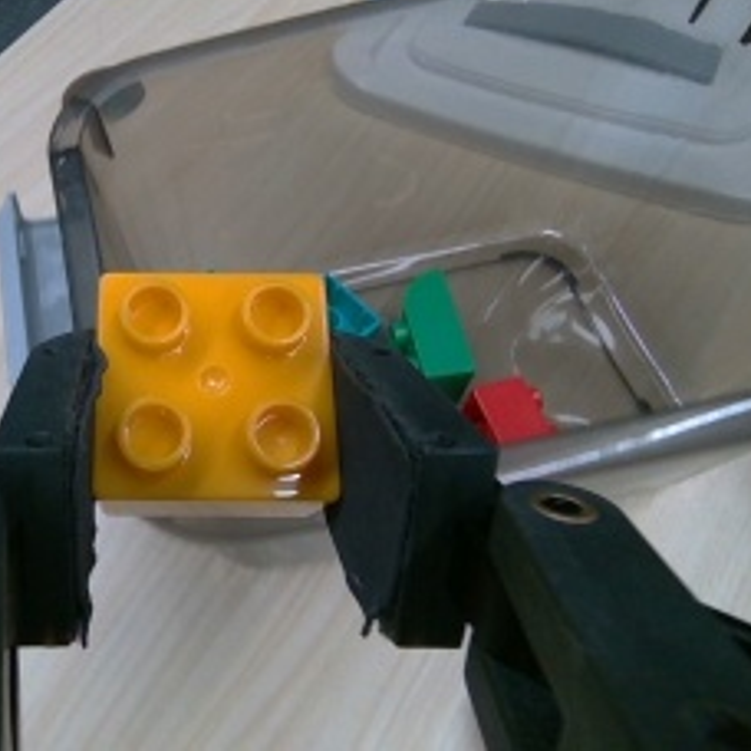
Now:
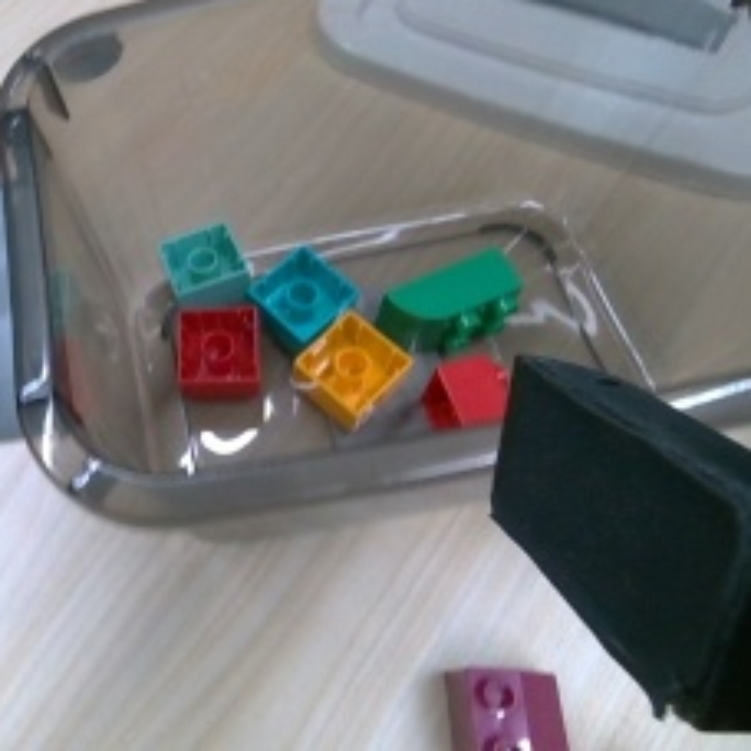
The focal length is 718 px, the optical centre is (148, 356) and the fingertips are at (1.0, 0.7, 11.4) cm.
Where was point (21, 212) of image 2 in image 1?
[77, 245]
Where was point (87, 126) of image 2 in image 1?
[125, 165]
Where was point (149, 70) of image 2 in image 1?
[176, 113]
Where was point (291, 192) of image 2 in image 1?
[315, 225]
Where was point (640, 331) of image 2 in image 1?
[664, 351]
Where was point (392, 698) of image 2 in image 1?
[443, 717]
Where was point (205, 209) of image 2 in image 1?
[234, 241]
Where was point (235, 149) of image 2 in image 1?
[262, 185]
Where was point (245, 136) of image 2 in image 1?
[271, 172]
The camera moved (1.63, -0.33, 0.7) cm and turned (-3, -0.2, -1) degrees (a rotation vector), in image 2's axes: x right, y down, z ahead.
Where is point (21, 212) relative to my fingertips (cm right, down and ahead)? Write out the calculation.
Same point in image 1: (77, 245)
Lens distortion: small
Without the rotation = (77, 245) rotated by (3, 0.2, 1) degrees = (81, 205)
Disparity in x = 81 − 21 = 60 px
Pixels from centre = 81 − 148 = -67 px
Depth = (focal length × move right − pixels from centre × move ahead) / disparity = (718 × 1.63 − (-67) × 0.7) / 60 = (1170.34 − (-46.9)) / 60 = 1217.24 / 60 = 20.3 cm
Right of the camera = (x − centre x) × depth / focal length = (21 − 148) × 20.3 / 718 = -3.6 cm
Down from the camera = (y − centre y) × depth / focal length = (212 − 356) × 20.3 / 718 = -4.1 cm
From the fingertips = (right, down, depth) − fingertips = (-3.6, -4.1, 20.3) − (1.0, 0.7, 11.4) = (-4.6, -4.8, 8.9) cm
Between the fingers? no
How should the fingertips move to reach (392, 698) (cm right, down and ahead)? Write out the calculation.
Same point in image 1: (443, 717)
Lens distortion: small
Without the rotation = (443, 717) rotated by (3, 0.2, 1) degrees = (433, 676)
Disparity in x = 433 − 392 = 41 px
Pixels from centre = 433 − 148 = 285 px
Depth = (focal length × move right − pixels from centre × move ahead) / disparity = (718 × 1.63 − 285 × 0.7) / 41 = (1170.34 − 199.5) / 41 = 970.84 / 41 = 23.7 cm
Right of the camera = (x − centre x) × depth / focal length = (392 − 148) × 23.7 / 718 = 8.1 cm
Down from the camera = (y − centre y) × depth / focal length = (698 − 356) × 23.7 / 718 = 11.3 cm
From the fingertips = (right, down, depth) − fingertips = (8.1, 11.3, 23.7) − (1.0, 0.7, 11.4) = (7.1, 10.6, 12.3) cm
Between the fingers? no
